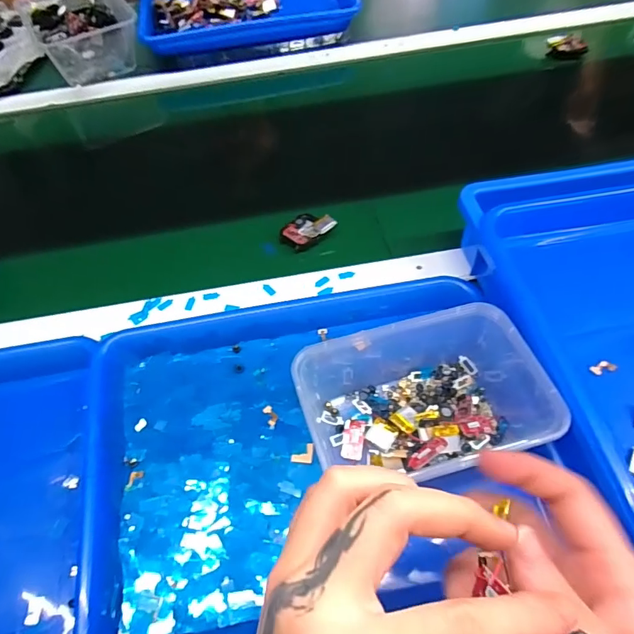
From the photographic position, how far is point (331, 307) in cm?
40.2

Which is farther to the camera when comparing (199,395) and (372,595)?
(199,395)

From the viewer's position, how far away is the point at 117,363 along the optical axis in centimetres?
36.4

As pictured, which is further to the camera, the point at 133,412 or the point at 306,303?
the point at 306,303

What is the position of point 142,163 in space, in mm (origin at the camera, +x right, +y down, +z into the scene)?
(-432, -369, 1114)

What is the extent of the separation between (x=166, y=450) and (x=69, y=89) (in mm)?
598

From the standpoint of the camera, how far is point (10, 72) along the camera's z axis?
66.0cm

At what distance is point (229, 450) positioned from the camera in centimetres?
33.0

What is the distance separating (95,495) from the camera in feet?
0.958

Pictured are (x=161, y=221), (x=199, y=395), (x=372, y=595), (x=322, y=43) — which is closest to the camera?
(x=372, y=595)

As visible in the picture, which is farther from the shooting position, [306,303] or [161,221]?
[161,221]

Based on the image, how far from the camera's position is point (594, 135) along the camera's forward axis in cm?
124.2

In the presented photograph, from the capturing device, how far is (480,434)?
13.44 inches

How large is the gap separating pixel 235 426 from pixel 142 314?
0.158 m

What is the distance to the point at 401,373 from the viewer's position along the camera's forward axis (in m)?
0.371

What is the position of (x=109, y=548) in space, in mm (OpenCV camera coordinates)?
(-143, 160, 286)

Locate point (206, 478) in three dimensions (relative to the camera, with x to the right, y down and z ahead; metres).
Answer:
(-0.082, 0.121, 0.317)

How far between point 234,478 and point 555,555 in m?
0.205

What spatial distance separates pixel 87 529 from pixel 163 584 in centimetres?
6.3

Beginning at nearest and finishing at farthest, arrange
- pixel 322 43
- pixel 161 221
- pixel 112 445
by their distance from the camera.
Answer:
pixel 112 445
pixel 322 43
pixel 161 221

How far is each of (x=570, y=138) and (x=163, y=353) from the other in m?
1.187

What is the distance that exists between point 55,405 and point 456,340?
1.245ft

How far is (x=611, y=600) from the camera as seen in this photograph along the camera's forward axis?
0.175m
